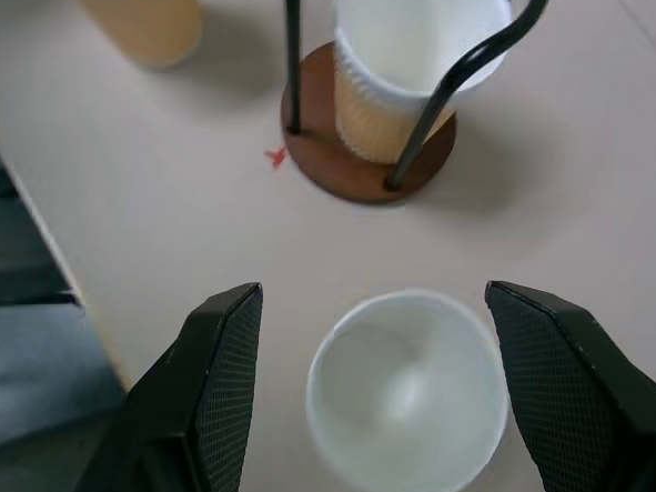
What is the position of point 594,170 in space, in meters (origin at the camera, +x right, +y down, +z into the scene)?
(0.174, -0.049, 0.282)

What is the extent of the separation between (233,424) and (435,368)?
0.192 meters

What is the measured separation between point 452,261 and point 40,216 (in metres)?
0.237

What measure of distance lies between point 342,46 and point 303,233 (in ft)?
0.367

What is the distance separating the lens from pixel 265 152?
261 mm

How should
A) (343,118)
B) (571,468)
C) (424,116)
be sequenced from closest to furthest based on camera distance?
(571,468)
(424,116)
(343,118)

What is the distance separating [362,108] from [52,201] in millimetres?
180

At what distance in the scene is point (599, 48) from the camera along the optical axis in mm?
303

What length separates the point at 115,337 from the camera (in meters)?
0.234

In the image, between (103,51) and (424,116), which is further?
(103,51)

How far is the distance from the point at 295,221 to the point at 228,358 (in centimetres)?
18.4

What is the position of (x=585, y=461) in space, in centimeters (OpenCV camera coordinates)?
(3.9, 3.3, 6.6)

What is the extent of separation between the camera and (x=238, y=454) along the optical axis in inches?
3.01

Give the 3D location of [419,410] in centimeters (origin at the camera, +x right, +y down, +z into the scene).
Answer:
(5.1, 9.1, 24.1)

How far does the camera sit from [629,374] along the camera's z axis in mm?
64

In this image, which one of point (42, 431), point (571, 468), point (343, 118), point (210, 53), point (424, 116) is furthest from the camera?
point (42, 431)

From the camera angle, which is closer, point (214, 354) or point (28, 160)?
point (214, 354)

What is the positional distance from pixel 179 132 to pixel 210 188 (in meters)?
0.039

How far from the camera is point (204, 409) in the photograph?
6.3cm

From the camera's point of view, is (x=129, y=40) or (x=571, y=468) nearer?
(x=571, y=468)

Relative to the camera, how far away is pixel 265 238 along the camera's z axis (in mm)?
252

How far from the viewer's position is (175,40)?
24.7 centimetres

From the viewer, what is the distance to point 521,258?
265 mm
